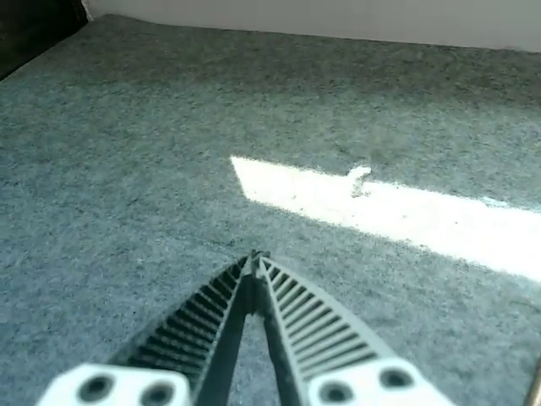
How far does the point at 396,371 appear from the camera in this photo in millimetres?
75

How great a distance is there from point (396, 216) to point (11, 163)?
0.312m

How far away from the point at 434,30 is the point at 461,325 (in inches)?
11.93

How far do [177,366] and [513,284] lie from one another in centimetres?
20.0

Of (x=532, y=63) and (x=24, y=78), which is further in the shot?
(x=24, y=78)

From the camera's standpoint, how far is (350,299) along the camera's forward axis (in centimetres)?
21.4

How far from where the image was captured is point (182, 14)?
0.468 meters

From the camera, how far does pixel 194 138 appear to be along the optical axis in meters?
0.323

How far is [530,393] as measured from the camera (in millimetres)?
167

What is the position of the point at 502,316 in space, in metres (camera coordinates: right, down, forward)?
(0.121, 0.059, 0.199)

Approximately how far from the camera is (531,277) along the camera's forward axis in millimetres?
212

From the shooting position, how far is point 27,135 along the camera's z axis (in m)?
0.348

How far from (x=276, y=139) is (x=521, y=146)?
182 mm

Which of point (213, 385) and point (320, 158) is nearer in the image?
point (213, 385)

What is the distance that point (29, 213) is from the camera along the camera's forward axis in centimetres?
28.2

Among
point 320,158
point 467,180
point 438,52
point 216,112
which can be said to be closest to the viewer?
point 467,180

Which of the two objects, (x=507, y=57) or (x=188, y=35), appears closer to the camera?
(x=507, y=57)

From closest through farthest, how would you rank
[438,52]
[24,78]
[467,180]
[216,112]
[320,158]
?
[467,180], [320,158], [216,112], [438,52], [24,78]

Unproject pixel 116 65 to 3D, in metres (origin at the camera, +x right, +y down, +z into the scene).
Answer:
(-0.169, -0.150, 0.421)

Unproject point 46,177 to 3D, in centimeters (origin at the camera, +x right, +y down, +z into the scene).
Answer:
(-17.9, -2.0, 30.7)

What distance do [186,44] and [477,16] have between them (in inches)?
11.88

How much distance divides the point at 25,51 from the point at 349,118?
391mm

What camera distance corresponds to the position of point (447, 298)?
0.209 metres
